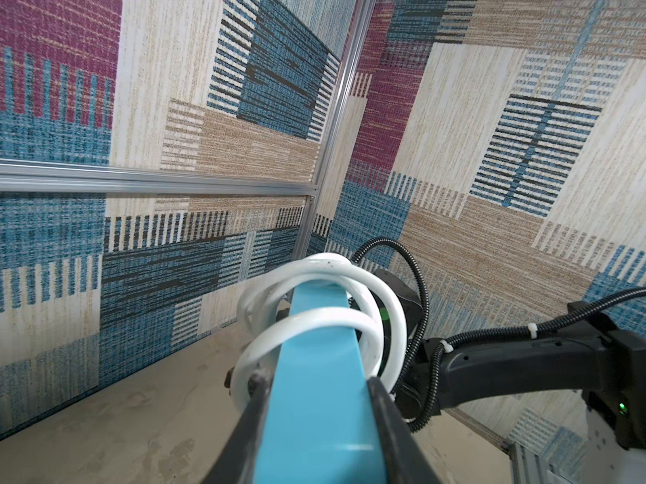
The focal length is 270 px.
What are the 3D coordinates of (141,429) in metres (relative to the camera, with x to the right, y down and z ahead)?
(-0.303, 0.294, 0.459)

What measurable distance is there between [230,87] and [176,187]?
0.20 metres

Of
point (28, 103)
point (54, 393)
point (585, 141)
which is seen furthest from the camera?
point (585, 141)

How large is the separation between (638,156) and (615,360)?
448 millimetres

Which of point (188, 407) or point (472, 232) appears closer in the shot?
point (188, 407)

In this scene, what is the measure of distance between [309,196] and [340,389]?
31.10 inches

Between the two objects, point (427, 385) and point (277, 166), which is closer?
point (427, 385)

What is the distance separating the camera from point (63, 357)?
0.43 metres

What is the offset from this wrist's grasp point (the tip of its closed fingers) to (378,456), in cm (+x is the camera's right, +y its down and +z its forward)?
(1.5, 0.5, -2.4)

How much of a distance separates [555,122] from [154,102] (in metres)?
0.76

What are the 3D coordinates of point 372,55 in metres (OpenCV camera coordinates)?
(0.136, -0.488, 0.744)

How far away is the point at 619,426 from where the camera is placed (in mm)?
303

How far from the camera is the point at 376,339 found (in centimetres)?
14.0

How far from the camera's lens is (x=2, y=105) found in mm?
274

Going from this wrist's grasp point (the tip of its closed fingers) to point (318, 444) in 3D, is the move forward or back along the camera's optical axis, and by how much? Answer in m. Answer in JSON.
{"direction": "back", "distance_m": 0.022}

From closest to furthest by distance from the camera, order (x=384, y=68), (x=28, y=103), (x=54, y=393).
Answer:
(x=28, y=103) → (x=54, y=393) → (x=384, y=68)

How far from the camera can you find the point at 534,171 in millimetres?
591

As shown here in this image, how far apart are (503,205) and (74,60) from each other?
78.6 centimetres

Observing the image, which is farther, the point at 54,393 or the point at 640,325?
the point at 640,325

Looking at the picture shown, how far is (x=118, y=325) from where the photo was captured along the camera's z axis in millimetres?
494

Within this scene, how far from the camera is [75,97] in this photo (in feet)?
1.05

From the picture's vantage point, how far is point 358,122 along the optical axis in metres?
0.79

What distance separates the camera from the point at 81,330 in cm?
44.2

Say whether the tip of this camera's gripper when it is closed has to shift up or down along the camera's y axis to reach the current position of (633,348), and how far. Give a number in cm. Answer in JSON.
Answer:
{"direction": "down", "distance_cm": 5.3}

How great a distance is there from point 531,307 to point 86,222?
2.871 ft

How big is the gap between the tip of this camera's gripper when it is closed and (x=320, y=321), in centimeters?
3.3

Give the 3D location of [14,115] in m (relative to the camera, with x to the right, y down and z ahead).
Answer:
(-0.331, -0.127, 0.284)
